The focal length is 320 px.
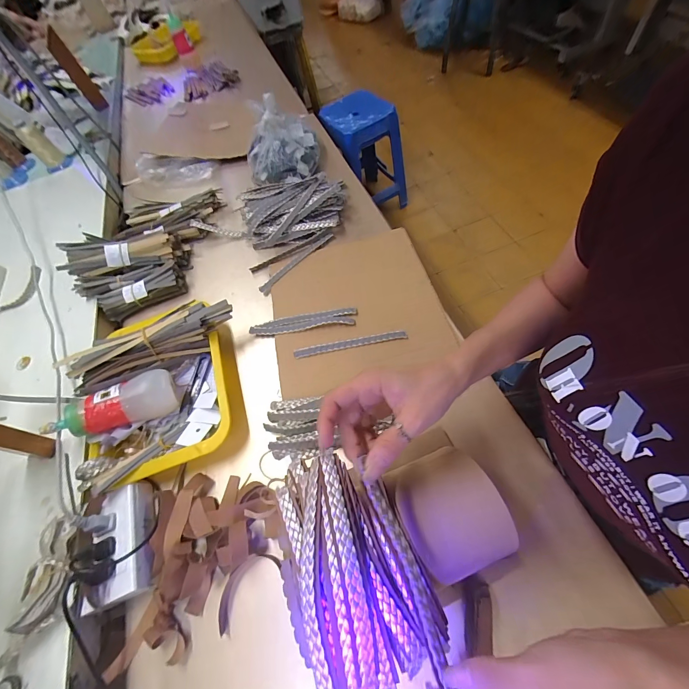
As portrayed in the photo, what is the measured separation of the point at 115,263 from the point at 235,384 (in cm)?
35.3

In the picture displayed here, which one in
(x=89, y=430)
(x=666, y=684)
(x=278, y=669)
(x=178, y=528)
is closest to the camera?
(x=666, y=684)

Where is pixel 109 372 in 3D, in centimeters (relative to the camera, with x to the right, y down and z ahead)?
(-33.3, 4.0, 45.4)

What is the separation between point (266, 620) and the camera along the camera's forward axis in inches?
13.89

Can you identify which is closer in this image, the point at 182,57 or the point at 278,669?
the point at 278,669

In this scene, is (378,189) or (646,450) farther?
(378,189)

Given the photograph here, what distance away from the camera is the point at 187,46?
1095 mm

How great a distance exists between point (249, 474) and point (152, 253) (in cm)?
45.0

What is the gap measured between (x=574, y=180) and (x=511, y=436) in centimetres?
155.0

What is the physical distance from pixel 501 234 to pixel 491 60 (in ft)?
4.231

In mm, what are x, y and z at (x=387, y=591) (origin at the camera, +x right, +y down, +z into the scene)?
(33, 191, 249)

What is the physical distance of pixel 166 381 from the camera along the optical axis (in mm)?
466

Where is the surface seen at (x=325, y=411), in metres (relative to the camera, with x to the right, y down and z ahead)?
(-0.015, 0.053, 0.256)

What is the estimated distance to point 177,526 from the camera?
386 mm

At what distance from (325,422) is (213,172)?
0.753 m

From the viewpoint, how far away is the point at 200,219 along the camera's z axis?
2.137ft

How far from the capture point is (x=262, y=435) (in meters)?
0.450

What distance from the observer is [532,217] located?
1.429m

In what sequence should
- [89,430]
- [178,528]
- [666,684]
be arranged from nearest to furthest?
[666,684] < [178,528] < [89,430]

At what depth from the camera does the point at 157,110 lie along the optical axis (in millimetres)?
990

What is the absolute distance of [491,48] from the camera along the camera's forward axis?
6.091 ft

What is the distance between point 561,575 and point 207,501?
1.340 feet

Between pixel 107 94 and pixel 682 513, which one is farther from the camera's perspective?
pixel 107 94
